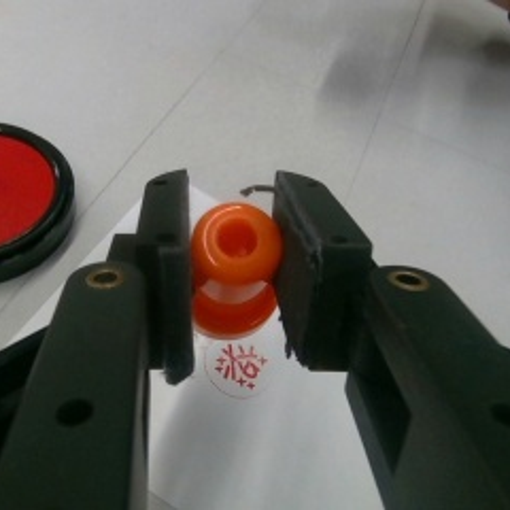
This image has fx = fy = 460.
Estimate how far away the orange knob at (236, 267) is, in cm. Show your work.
Physical span: about 3.0 cm
Opposite edges: (236, 205), (236, 336)
Apparent span = 336 - 205 = 131 px
Depth = focal length * physical span / apparent span = 460 * 3.0 / 131 = 10.5 cm
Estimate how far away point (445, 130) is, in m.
0.244
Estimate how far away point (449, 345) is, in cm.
6.2
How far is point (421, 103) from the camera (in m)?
0.255
